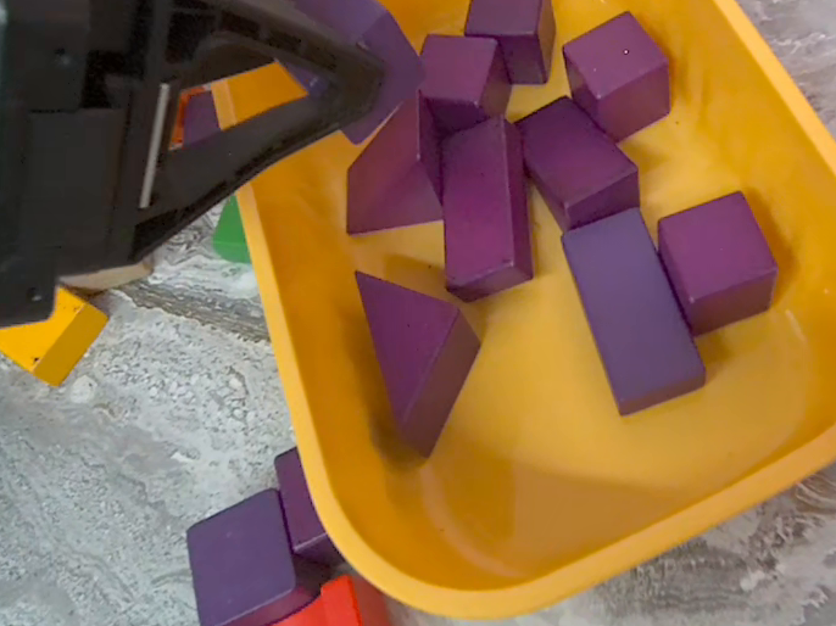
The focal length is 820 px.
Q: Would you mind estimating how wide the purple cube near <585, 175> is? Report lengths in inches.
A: About 1.3 inches
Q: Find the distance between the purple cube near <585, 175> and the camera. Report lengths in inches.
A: About 11.2 inches
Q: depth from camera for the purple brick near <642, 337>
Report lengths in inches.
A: About 10.4 inches
